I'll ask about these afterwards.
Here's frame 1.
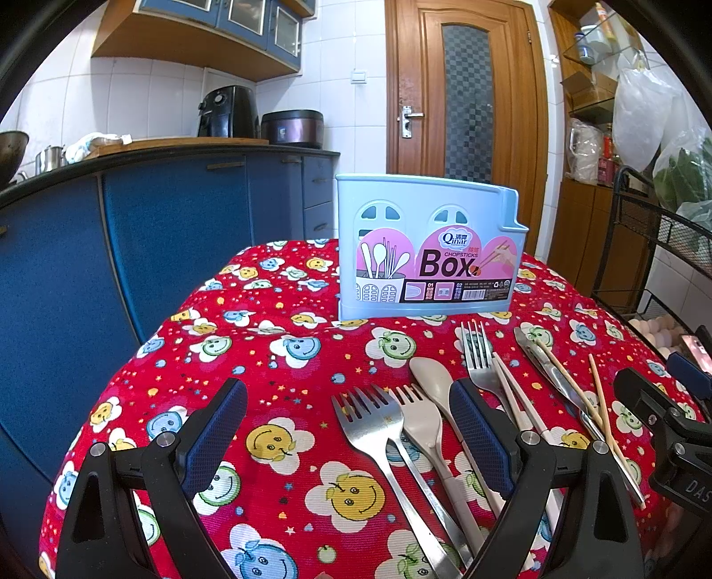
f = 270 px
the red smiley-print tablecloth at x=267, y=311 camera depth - 290 millimeters
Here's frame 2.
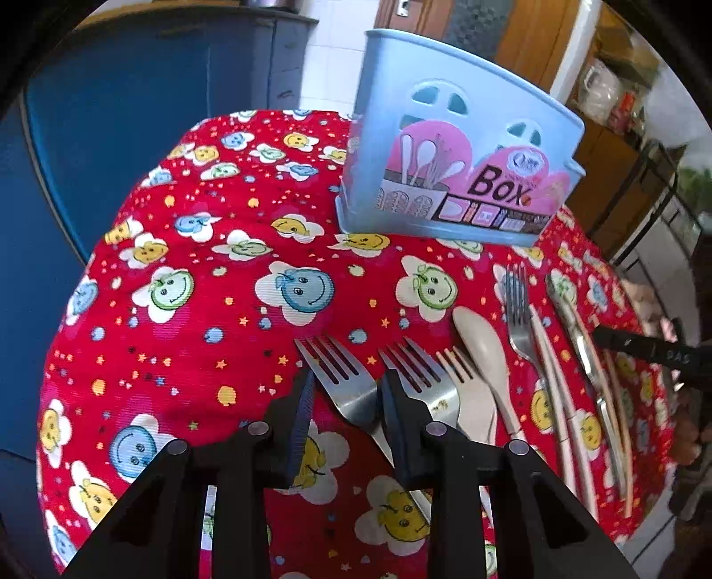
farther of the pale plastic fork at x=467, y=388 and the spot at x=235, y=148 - the spot at x=235, y=148
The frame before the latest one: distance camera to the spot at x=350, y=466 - 129 millimeters
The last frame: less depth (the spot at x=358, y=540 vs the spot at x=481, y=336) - the spot at x=358, y=540
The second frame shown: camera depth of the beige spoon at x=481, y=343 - 136 millimeters
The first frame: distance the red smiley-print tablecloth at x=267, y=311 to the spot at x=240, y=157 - 601 millimeters
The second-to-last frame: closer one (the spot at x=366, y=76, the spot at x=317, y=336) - the spot at x=317, y=336
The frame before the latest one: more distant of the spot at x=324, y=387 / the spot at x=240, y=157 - the spot at x=240, y=157
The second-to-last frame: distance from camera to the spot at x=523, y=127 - 974 millimeters
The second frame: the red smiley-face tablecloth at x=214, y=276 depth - 134 millimeters
